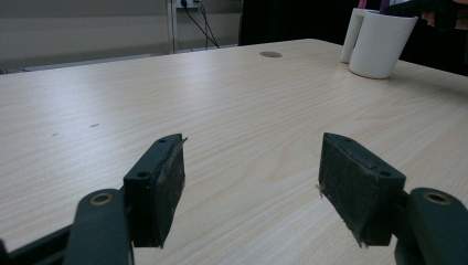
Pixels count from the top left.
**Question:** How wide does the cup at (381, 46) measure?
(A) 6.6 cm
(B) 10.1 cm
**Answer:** (B) 10.1 cm

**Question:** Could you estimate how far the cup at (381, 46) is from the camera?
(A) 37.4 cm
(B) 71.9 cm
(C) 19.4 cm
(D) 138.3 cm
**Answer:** (A) 37.4 cm

